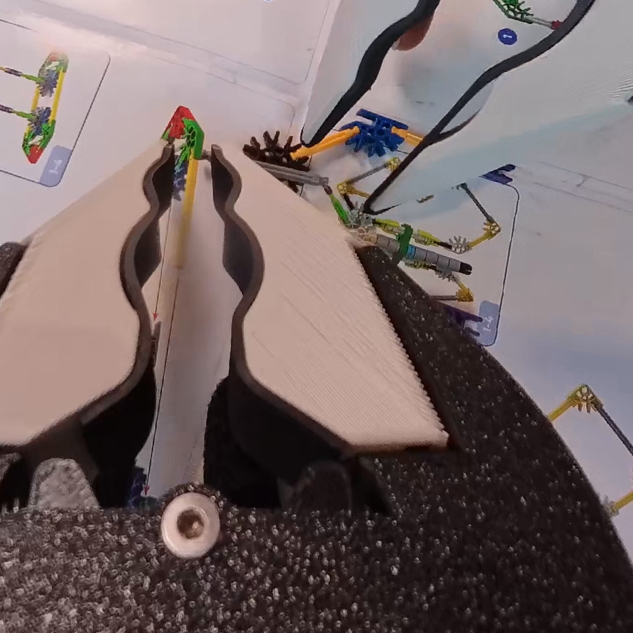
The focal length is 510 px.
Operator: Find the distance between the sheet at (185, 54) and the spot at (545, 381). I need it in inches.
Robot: About 6.1 in
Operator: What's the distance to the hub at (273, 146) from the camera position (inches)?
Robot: About 6.4 in
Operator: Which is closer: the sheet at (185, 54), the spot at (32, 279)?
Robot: The spot at (32, 279)
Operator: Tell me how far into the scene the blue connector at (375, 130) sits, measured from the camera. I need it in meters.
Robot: About 0.172 m
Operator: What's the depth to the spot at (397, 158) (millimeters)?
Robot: About 175 mm
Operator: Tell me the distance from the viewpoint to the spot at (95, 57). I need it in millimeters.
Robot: About 149 mm
